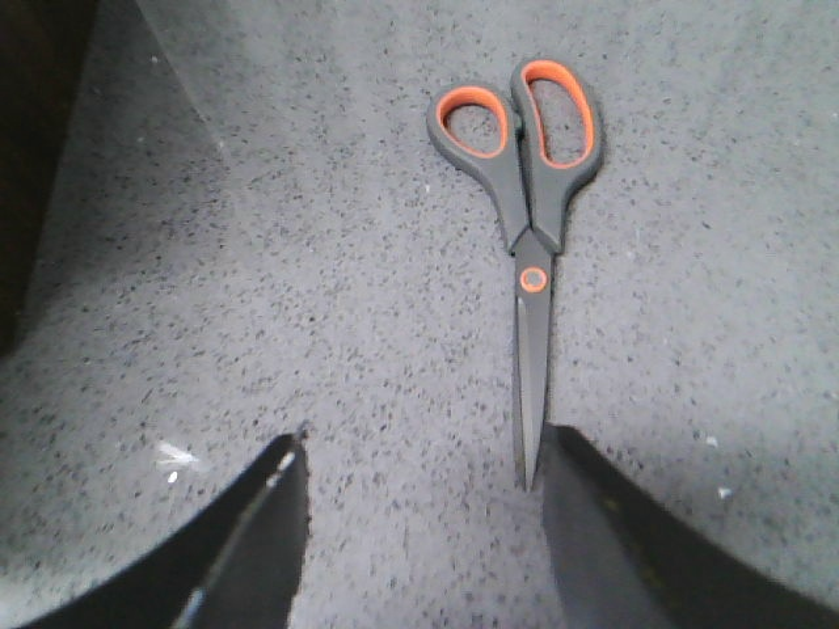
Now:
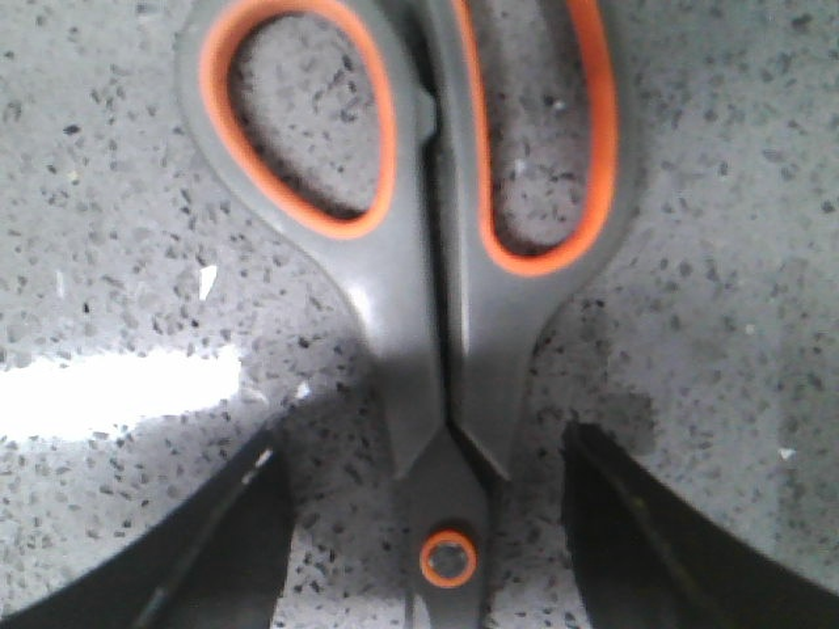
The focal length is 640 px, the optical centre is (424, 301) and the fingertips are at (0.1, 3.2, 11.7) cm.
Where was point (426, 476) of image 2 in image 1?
[521, 246]
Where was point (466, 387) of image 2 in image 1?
[537, 208]
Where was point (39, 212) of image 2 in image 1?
[366, 167]
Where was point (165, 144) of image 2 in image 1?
[416, 144]
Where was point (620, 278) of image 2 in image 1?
[605, 185]
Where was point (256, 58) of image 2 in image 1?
[452, 118]
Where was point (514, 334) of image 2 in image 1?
[557, 191]
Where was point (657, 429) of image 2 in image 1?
[631, 244]
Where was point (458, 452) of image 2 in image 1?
[534, 237]
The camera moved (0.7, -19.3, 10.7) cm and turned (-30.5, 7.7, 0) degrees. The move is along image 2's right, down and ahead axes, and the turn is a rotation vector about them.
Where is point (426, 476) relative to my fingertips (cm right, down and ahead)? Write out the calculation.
In image 1: (521, 246)
Lens distortion: small
Without the rotation = (521, 246) rotated by (30.5, -7.7, 0) degrees = (444, -151)
Parallax in y = -151 − 476 = -627 px
Pixels from centre = -151 − 301 = -452 px
Depth = (focal length × move down − pixels from centre × move ahead) / parallax = (640 × (-19.3) − (-452) × 10.7) / (-627) = (-12352 − (-4836.4)) / (-627) = -7515.6 / (-627) = 12.0 cm
Right of the camera = (x − centre x) × depth / focal length = (426 − 424) × 12.0 / 640 = 0.0 cm
Down from the camera = (y − centre y) × depth / focal length = (476 − 301) × 12.0 / 640 = 3.3 cm
From the fingertips = (right, down, depth) − fingertips = (0.0, 3.3, 12.0) − (0.1, 3.2, 11.7) = (-0.1, 0.1, 0.3) cm
Between the fingers? yes
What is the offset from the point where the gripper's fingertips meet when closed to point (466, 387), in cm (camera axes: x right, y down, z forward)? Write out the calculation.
In image 1: (537, 208)
Lens distortion: small
Without the rotation = (537, 208) rotated by (30.5, -7.7, 0) degrees = (466, -208)
Parallax in y = -208 − 387 = -595 px
Pixels from centre = -208 − 301 = -509 px
Depth = (focal length × move down − pixels from centre × move ahead) / parallax = (640 × (-19.3) − (-509) × 10.7) / (-595) = (-12352 − (-5446.3)) / (-595) = -6905.7 / (-595) = 11.6 cm
Right of the camera = (x − centre x) × depth / focal length = (466 − 424) × 11.6 / 640 = 0.8 cm
Down from the camera = (y − centre y) × depth / focal length = (387 − 301) × 11.6 / 640 = 1.6 cm
From the fingertips = (right, down, depth) − fingertips = (0.8, 1.6, 11.6) − (0.1, 3.2, 11.7) = (0.7, -1.6, -0.1) cm
Between the fingers? maybe
